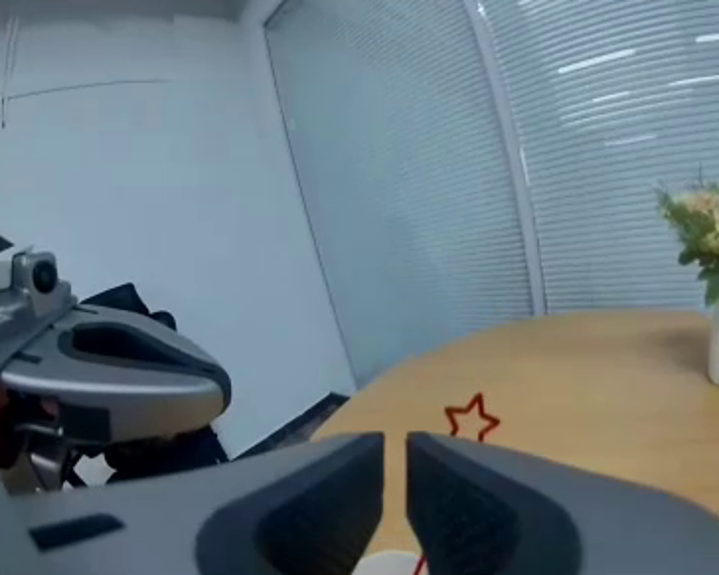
range to the spot at <508, 131> = 771 millimeters
nearest to cam (the spot at <524, 178>|the star) = the star
